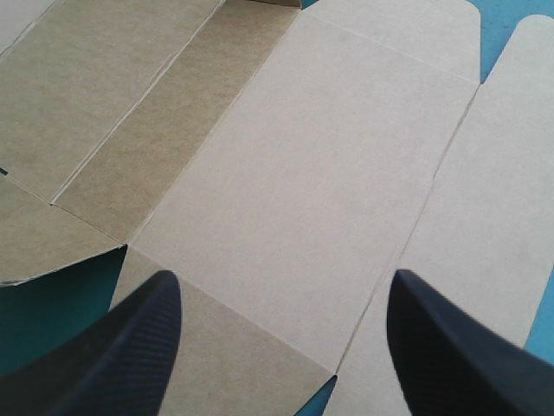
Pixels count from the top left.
Prompt: How far away from the fingertips is the board near <286, 173> (mm)? No need to be exact. Just the number.
Response: 246

